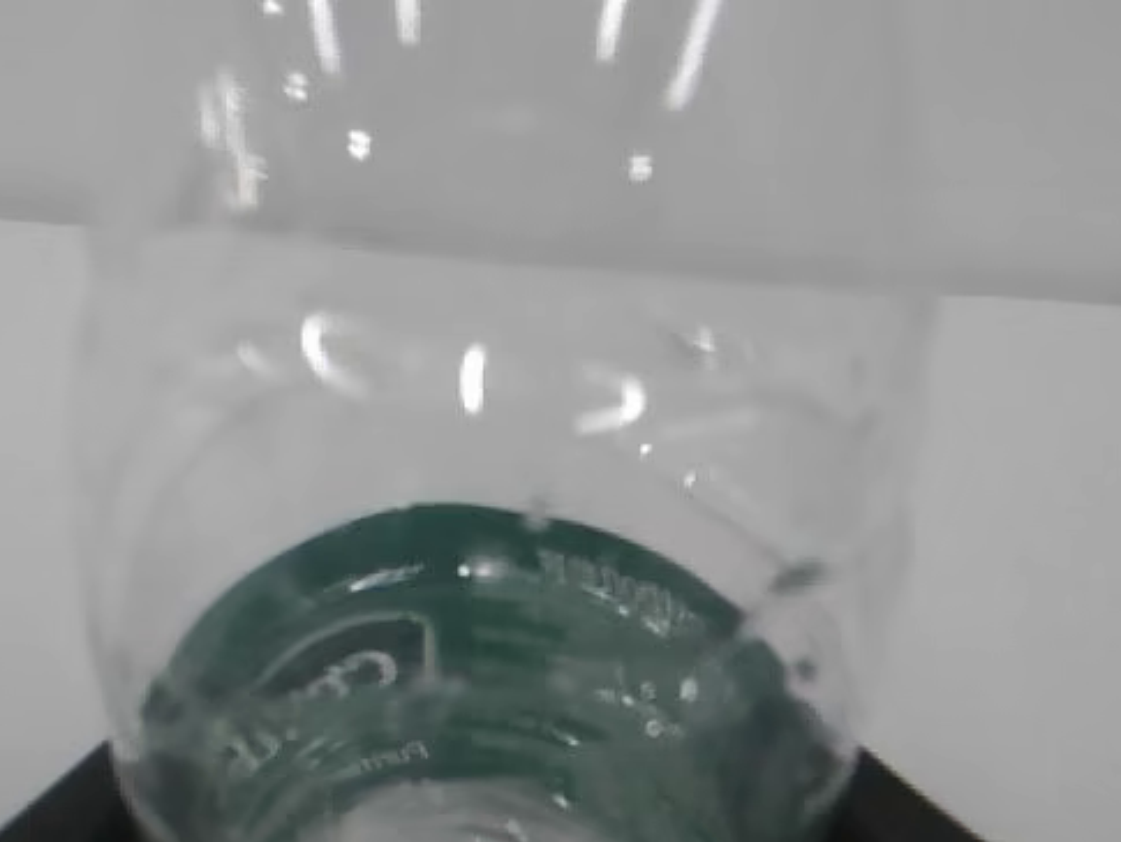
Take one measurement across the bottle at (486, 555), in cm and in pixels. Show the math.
Physical size ≈ 17.8 cm
Opposite edges: (84, 555), (902, 555)
Size in the image = 902 − 84 = 818 px
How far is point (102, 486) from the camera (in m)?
0.262
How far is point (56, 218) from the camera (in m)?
0.383
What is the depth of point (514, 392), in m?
0.322
